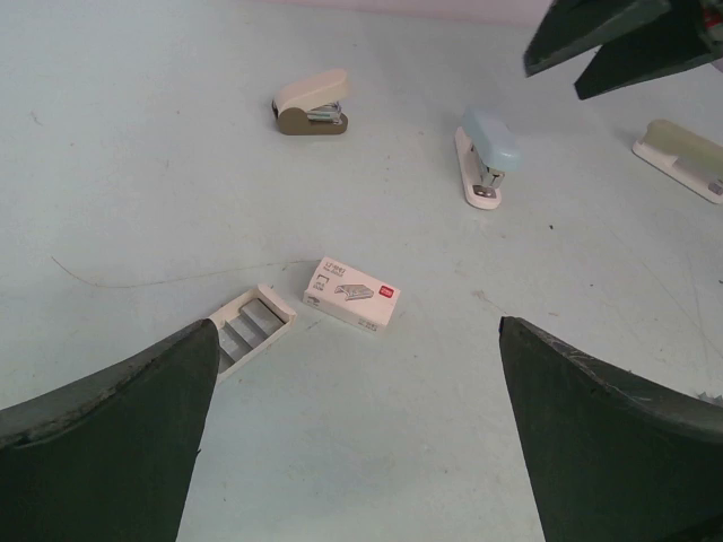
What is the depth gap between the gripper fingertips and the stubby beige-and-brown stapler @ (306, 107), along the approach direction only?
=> 28.0 cm
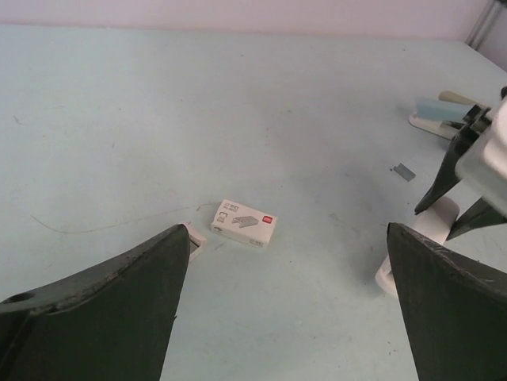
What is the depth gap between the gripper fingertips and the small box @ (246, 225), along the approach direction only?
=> 9.1 cm
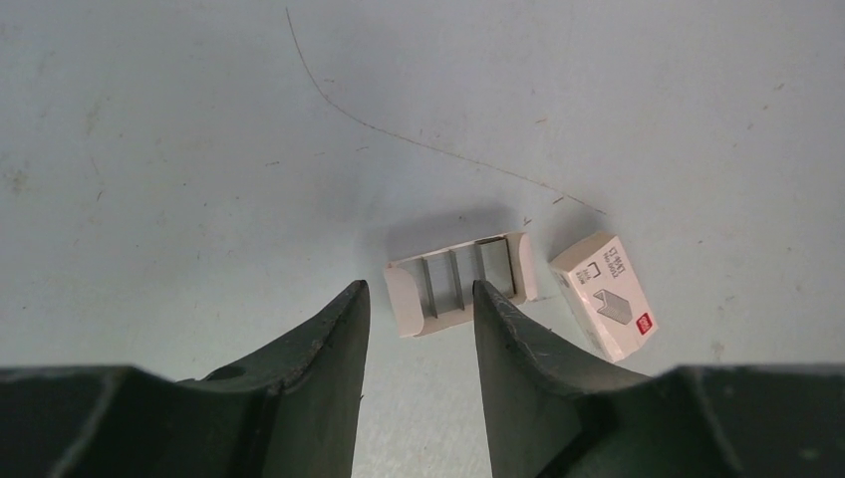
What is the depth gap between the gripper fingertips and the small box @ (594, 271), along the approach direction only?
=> 2.8 cm
